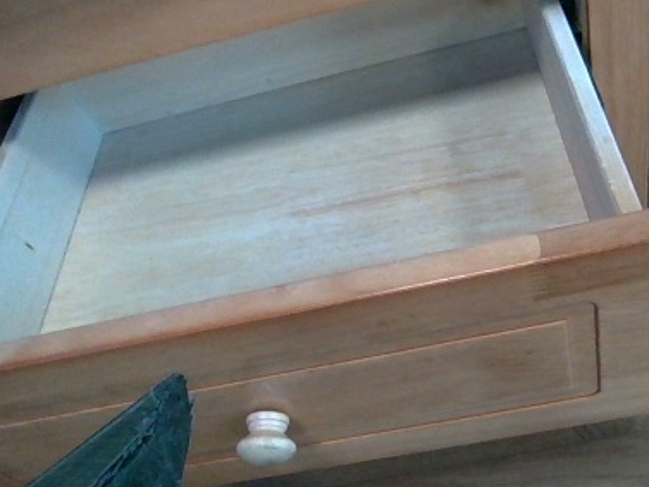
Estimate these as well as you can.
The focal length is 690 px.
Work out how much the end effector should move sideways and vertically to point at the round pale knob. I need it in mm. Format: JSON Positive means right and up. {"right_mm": -66, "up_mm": -143}
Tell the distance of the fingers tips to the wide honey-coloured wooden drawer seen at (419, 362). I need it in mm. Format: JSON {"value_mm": 172}
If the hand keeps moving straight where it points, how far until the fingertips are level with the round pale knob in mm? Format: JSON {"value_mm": 128}
